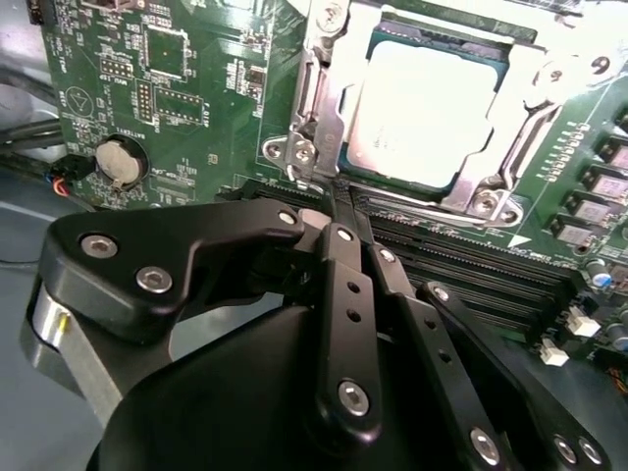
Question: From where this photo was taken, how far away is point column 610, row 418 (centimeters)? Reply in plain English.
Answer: The z-distance from the camera to point column 610, row 418 is 16.0 centimeters.

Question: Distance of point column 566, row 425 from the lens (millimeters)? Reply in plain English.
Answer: In this image, the depth of point column 566, row 425 is roughly 82 millimeters.

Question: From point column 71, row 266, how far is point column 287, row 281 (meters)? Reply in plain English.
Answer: From point column 71, row 266 to point column 287, row 281 it is 0.057 meters.

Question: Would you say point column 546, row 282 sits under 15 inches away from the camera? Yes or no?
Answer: yes

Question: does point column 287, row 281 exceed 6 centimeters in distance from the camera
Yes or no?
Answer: yes

